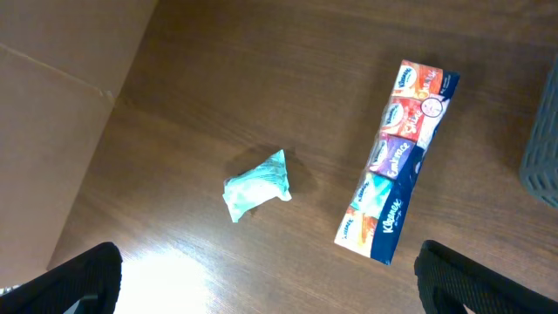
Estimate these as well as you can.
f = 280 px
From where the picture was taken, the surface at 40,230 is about 21.8 inches away.
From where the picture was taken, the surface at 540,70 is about 15.1 inches away.
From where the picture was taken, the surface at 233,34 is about 21.4 inches away.
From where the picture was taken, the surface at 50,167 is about 20.9 inches away.
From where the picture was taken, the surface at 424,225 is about 15.5 inches away.
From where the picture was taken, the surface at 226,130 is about 20.1 inches away.
